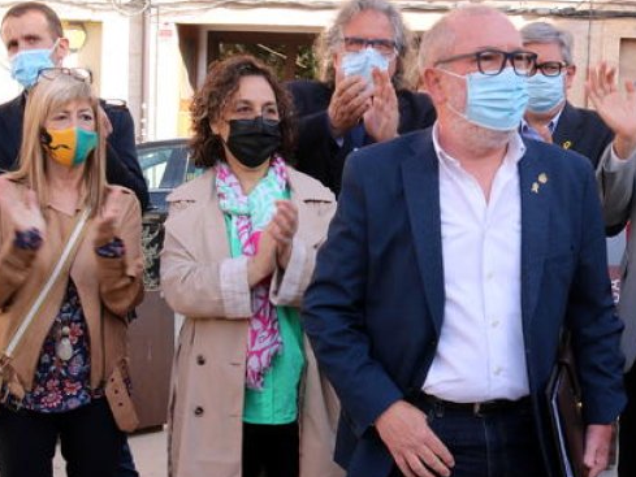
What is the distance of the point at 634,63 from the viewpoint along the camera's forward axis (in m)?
17.6

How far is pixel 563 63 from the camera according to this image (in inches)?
176

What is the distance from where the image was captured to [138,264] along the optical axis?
3.93 metres

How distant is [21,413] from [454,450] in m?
1.46

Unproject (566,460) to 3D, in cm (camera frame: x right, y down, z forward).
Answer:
(58, 52, 292)

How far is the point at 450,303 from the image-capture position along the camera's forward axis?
297 cm

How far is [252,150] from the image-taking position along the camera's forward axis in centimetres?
377

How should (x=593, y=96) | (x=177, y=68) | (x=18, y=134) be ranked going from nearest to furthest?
(x=593, y=96), (x=18, y=134), (x=177, y=68)

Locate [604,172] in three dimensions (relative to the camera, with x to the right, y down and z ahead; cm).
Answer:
(83, -20, 370)

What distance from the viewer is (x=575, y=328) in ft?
10.2

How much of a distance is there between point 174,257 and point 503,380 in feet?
3.91

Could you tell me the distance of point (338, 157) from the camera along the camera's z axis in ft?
13.9

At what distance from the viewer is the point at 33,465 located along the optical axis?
12.5 feet

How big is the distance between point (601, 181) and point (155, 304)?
270 cm

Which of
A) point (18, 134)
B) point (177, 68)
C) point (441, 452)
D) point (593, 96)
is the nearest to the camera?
point (441, 452)

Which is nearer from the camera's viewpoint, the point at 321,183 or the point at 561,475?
the point at 561,475

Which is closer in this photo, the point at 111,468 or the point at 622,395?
the point at 622,395

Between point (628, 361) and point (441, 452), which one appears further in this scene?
point (628, 361)

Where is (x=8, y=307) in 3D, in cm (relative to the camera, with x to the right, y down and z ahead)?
(-89, 20, 384)

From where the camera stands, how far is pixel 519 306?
295cm

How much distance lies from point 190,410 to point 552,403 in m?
1.19

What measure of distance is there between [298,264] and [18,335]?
2.77 feet

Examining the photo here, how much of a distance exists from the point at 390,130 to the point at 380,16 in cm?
45
